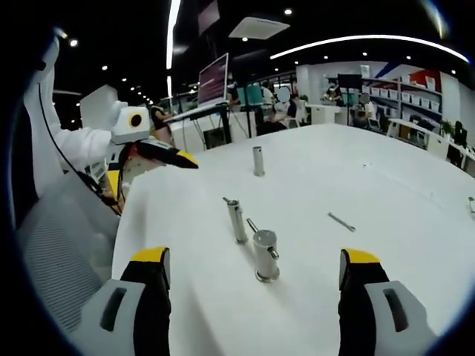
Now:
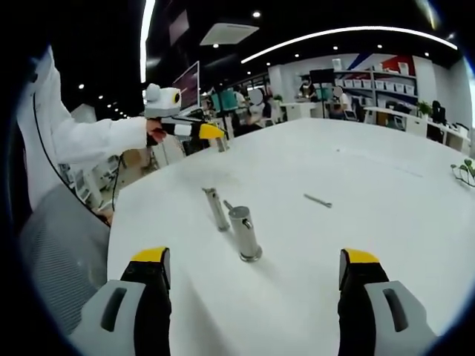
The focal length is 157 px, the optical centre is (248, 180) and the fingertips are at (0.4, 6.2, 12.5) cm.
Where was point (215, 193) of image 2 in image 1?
[238, 207]
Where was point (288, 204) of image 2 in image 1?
[311, 222]
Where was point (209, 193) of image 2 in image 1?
[231, 205]
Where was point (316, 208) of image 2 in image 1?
[339, 230]
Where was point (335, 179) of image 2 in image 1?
[360, 199]
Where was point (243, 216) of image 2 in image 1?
[269, 243]
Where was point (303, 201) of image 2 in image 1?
[325, 221]
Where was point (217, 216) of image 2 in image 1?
[235, 227]
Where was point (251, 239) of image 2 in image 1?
[271, 264]
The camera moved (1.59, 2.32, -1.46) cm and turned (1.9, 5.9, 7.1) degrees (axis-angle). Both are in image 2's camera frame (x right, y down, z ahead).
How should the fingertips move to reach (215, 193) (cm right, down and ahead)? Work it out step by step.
Same point in image 1: (238, 207)
Lens distortion: small
With the camera's turn undone = (238, 207) rotated by (-1.9, -5.9, -7.1) degrees = (225, 215)
Parallax in y = 215 - 193 = 22 px
Pixels from centre = 215 - 180 = 35 px
Depth = (focal length * move down - pixels from centre * move ahead) / parallax = (157 * 2.32 - 35 * (-1.46)) / 22 = (364.24 - (-51.1)) / 22 = 415.34 / 22 = 18.9 cm
Right of the camera = (x - centre x) * depth / focal length = (215 - 248) * 18.9 / 157 = -4.0 cm
Down from the camera = (y - centre y) * depth / focal length = (193 - 180) * 18.9 / 157 = 1.6 cm
Offset = (right, down, depth) - fingertips = (-4.0, 1.6, 18.9) - (0.4, 6.2, 12.5) = (-4.4, -4.6, 6.4) cm
Would the fingertips close on that exact spot? no
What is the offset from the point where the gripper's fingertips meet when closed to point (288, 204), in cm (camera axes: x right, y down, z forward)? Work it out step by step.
Same point in image 1: (311, 222)
Lens distortion: too large to triangulate
Depth ~ 23.6 cm
Right of the camera = (x - centre x) * depth / focal length = (288 - 248) * 23.6 / 157 = 6.0 cm
Down from the camera = (y - centre y) * depth / focal length = (204 - 180) * 23.6 / 157 = 3.6 cm
Offset = (right, down, depth) - fingertips = (6.0, 3.6, 23.6) - (0.4, 6.2, 12.5) = (5.6, -2.6, 11.1) cm
Would the fingertips close on that exact spot? no
